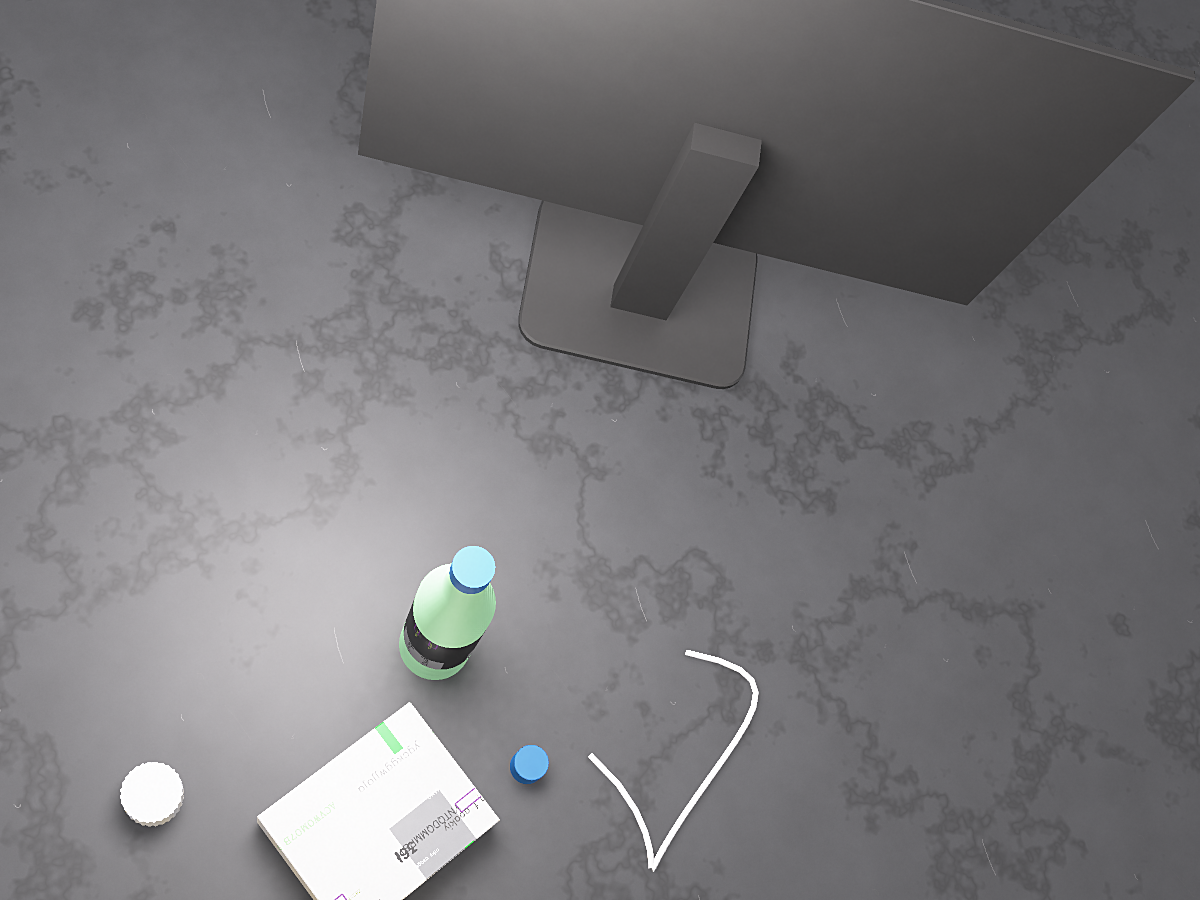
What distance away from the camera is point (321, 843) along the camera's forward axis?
3.543ft

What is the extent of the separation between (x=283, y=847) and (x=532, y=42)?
629 mm

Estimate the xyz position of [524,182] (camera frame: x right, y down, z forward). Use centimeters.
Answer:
(-6.4, -22.8, 121.1)

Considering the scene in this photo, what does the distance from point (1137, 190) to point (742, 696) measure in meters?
0.744

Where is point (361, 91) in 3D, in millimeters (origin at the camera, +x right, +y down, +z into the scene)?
(-230, -346, 1370)

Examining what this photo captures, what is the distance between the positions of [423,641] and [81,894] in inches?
12.41

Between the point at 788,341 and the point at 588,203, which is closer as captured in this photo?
the point at 588,203

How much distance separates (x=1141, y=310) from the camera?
1487mm

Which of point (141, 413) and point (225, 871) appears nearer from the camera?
point (225, 871)

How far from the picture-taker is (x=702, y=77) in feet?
3.448

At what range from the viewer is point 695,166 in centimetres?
110.9

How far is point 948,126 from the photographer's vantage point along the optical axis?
41.84 inches

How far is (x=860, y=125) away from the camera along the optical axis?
1.076 metres

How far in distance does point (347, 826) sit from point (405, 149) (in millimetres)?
551

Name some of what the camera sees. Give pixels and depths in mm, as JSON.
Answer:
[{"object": "cylinder", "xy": [529, 764], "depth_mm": 1150}]

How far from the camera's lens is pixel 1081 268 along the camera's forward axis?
148.9 cm

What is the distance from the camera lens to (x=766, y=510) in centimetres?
130.6

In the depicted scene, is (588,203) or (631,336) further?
(631,336)
